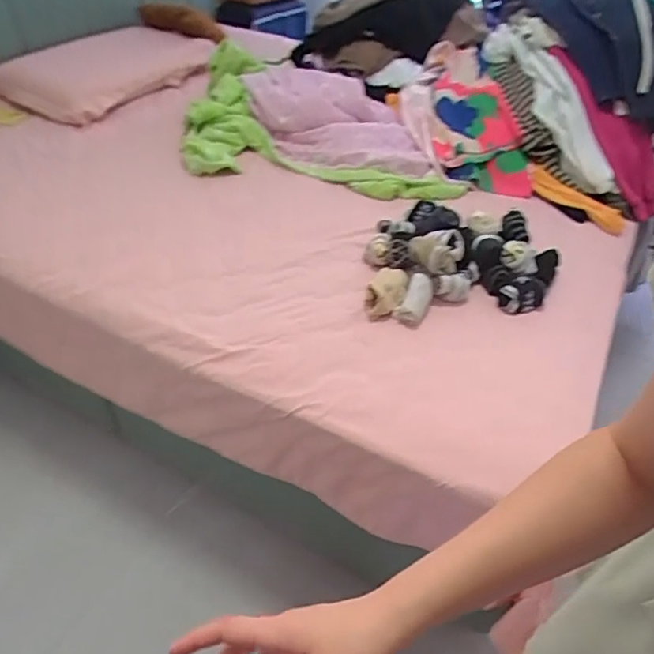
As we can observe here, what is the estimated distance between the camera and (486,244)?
111.6cm

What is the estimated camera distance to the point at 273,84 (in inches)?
66.79

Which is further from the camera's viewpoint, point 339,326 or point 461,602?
point 339,326

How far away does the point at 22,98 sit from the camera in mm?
1779

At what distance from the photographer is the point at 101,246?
1.125 m

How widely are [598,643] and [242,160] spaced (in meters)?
1.336

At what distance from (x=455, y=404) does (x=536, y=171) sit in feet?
2.696

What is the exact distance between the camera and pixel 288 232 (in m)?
1.255

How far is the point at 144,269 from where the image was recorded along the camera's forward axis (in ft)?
3.598

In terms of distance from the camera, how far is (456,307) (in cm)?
108.0

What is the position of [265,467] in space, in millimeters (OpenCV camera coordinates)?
(-119, 273, 1032)

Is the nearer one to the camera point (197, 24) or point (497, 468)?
point (497, 468)

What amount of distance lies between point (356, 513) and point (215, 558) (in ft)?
1.756

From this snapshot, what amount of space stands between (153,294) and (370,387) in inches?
19.46

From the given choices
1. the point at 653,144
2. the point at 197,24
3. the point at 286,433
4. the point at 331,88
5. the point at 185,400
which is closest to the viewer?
the point at 286,433

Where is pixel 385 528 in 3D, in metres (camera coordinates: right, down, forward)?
(0.105, 0.362, 0.954)

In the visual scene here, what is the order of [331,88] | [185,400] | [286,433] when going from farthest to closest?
[331,88], [185,400], [286,433]

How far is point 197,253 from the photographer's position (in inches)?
45.43

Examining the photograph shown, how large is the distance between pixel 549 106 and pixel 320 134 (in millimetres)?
615

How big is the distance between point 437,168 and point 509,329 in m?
0.594

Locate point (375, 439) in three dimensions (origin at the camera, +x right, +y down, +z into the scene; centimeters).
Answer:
(7.8, 18.1, 85.8)

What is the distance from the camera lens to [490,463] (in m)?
0.840

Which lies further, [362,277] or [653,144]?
[653,144]
